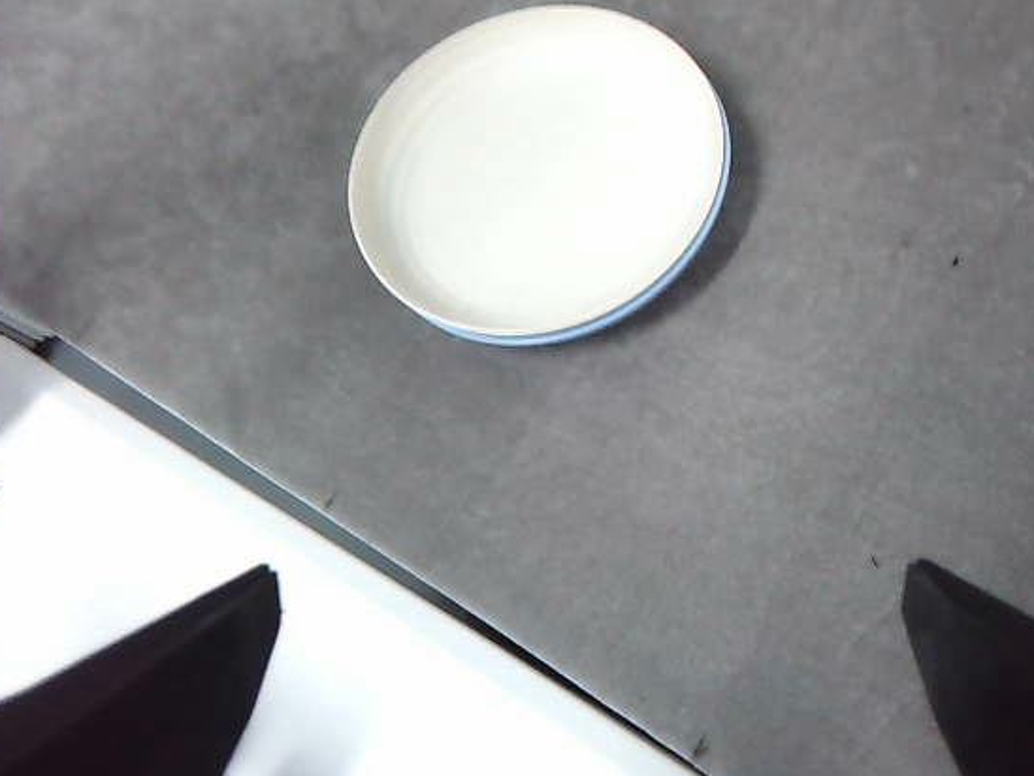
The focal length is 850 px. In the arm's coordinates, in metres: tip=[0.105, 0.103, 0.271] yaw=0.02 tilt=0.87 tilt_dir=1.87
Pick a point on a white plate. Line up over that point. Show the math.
White plate: at (541, 162)
Going straight down, the gripper lands at: (786, 729)
Offset right in the image ≈ -0.103 m
Offset up in the image ≈ 0.293 m
Image right, in the arm's axes = (cos(yaw), sin(yaw)) = (cos(0.02), sin(0.02)) = (1.000, 0.020)
Image up, in the arm's axes = (-sin(yaw), cos(yaw)) = (-0.020, 1.000)
Move = offset right × image right + offset up × image up = -0.103 × (1.000, 0.020) + 0.293 × (-0.020, 1.000) = (-0.109, 0.291) m
Target = tip + move = (0.105, 0.103) + (-0.109, 0.291) = (-0.004, 0.394) m
Length of the move = √((-0.109)² + 0.291²) = 0.311 m
Already lined up (within 0.02 m)? 0.311 ≥ 0.02, so no
